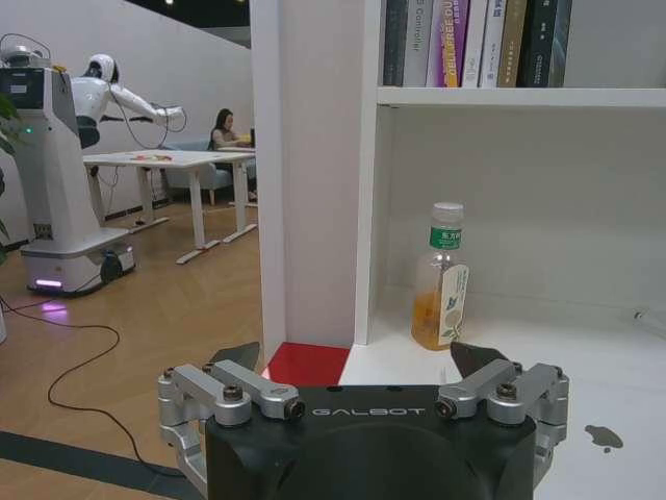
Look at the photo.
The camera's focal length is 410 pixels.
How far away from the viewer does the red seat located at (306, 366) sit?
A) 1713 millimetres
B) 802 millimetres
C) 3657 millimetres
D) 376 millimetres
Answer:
B
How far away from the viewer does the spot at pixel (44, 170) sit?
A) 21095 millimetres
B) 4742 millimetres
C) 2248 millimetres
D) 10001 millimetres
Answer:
C
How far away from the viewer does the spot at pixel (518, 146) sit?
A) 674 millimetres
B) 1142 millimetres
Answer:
A
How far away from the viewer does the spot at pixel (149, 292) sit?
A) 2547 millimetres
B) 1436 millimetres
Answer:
A
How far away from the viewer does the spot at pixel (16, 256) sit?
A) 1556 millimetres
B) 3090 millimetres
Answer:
B
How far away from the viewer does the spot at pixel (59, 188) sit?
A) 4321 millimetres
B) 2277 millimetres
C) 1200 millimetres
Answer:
B
